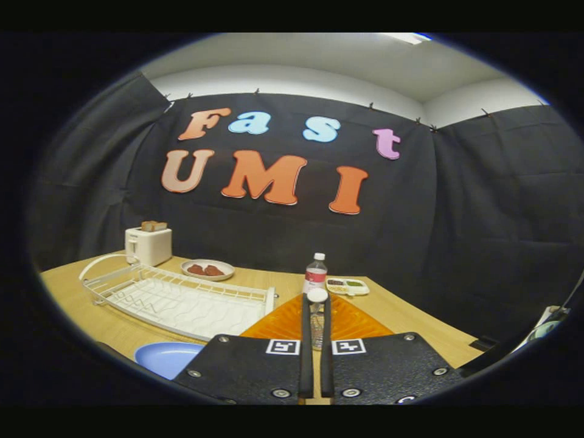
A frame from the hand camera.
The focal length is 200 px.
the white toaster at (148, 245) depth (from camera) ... 57.2 cm
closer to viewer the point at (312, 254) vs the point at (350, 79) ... the point at (312, 254)
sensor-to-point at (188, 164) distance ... 87.3 cm
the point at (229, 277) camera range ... 68.3 cm
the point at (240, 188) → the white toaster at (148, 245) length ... 48.7 cm
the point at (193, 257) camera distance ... 84.6 cm
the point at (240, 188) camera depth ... 87.5 cm
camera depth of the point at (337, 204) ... 88.8 cm
